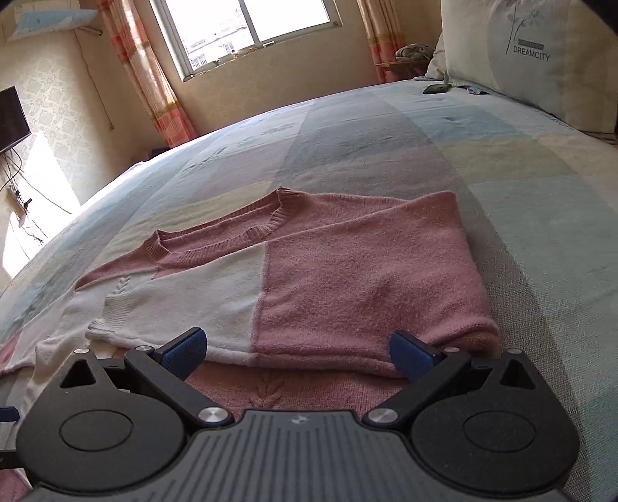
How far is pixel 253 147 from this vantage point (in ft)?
2.07

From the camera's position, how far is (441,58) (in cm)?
91.0

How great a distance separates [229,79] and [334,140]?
2114 millimetres

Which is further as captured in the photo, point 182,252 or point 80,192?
point 80,192

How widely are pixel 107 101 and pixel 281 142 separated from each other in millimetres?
2462

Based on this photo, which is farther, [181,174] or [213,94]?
[213,94]

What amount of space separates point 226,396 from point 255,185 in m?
0.33

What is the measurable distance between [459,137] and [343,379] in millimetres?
400

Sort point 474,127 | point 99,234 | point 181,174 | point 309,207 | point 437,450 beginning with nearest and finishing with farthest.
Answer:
point 437,450 < point 309,207 < point 474,127 < point 99,234 < point 181,174

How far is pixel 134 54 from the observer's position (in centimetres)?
165.6

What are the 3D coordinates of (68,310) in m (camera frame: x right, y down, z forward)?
(-0.328, 0.064, 0.308)

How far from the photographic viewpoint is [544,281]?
5.77 inches

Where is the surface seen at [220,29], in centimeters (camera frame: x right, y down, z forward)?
(-67.0, -201.4, 176.5)

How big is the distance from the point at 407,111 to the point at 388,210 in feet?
1.55

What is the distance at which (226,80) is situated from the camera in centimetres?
199.8

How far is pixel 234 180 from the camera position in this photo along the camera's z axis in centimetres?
48.3

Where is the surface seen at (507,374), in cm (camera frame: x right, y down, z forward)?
(6.7, 3.5, 7.0)

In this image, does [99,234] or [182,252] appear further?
[99,234]

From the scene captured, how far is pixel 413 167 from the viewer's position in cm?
31.8

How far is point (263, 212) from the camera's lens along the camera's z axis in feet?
1.06

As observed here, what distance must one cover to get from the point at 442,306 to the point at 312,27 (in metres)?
2.45

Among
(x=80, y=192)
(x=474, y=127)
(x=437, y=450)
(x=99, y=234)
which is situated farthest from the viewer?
(x=80, y=192)

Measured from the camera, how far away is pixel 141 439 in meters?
0.04
